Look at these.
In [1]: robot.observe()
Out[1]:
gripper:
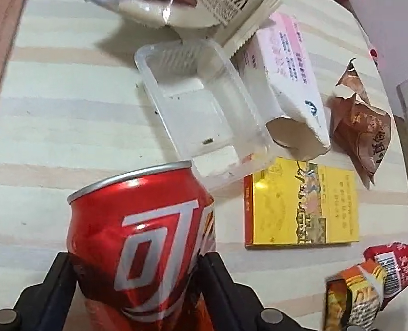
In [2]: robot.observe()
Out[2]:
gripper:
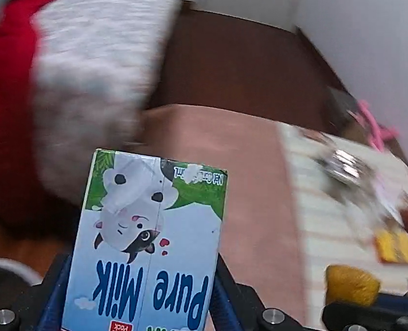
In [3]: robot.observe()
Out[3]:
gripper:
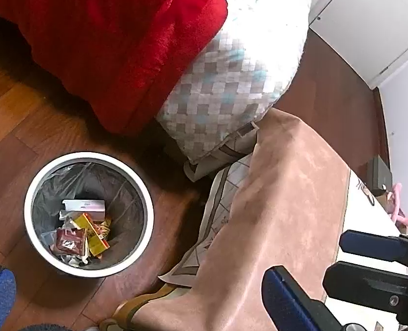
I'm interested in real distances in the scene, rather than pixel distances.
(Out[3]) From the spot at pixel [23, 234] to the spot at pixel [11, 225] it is 1.6 in.
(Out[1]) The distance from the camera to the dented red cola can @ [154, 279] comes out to 3.5 in.
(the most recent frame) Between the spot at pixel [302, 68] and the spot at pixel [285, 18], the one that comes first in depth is the spot at pixel [285, 18].
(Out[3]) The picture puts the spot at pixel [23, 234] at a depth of 26.0 in.
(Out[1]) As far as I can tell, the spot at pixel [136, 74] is 7.2 in from the camera.
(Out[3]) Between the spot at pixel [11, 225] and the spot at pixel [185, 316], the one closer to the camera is the spot at pixel [185, 316].
